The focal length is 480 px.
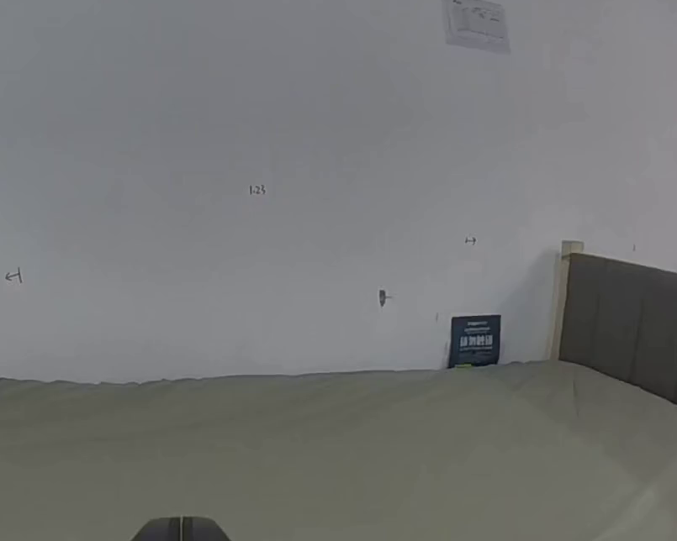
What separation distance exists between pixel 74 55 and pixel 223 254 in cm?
65.1

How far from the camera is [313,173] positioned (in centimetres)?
122.0

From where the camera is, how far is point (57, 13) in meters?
0.980

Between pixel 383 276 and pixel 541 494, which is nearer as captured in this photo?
pixel 541 494

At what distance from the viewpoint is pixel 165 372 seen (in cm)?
116.3

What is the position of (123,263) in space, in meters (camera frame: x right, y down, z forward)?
(-0.531, -0.024, 1.103)

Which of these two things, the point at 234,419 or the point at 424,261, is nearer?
the point at 234,419

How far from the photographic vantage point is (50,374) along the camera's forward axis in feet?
3.519

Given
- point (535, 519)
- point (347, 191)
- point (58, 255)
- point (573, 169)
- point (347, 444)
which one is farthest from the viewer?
point (573, 169)

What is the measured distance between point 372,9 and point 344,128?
361 millimetres

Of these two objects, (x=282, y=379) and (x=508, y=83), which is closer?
(x=282, y=379)

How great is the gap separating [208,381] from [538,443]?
733mm

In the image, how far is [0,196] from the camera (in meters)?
0.989

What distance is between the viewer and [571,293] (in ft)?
4.447

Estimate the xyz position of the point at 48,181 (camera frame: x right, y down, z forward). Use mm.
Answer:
(-706, -241, 1026)

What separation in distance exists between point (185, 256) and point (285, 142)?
0.387 metres

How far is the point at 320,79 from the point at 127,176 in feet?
1.830

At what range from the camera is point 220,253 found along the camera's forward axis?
1.173 meters

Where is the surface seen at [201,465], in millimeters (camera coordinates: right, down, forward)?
(-208, 315, 699)

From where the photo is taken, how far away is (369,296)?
1302 mm

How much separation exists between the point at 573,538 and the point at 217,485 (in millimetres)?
527

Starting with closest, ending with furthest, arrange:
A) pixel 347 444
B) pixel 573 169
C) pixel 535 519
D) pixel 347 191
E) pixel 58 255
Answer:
pixel 535 519
pixel 347 444
pixel 58 255
pixel 347 191
pixel 573 169

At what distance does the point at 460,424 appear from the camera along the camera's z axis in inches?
36.24
